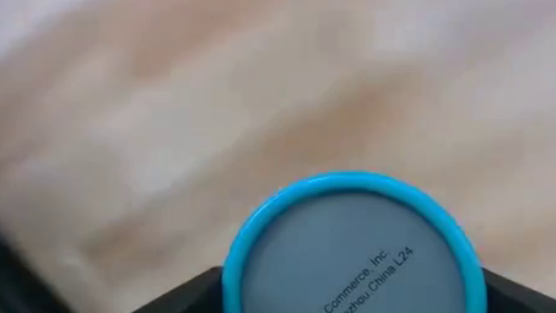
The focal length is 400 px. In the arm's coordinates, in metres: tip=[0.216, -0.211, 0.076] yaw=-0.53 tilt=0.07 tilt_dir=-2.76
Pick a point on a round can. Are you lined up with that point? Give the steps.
Round can: pixel (354, 296)
Where the gripper would land: (348, 284)
Gap right in the image ≈ 0.001 m
Gap up in the image ≈ 0.004 m
Image right, in the arm's axes = (cos(yaw), sin(yaw)) = (cos(-0.53), sin(-0.53)) = (0.863, -0.506)
Image up, in the arm's axes = (-sin(yaw), cos(yaw)) = (0.506, 0.863)
Move = gap right × image right + gap up × image up = 0.001 × (0.863, -0.506) + 0.004 × (0.506, 0.863) = (0.003, 0.003) m
New position = tip + move = (0.216, -0.211) + (0.003, 0.003) = (0.219, -0.208) m
Distance to move = √(0.003² + 0.003²) = 0.004 m
Lined up (within 0.02 m)? 0.004 < 0.02, so yes
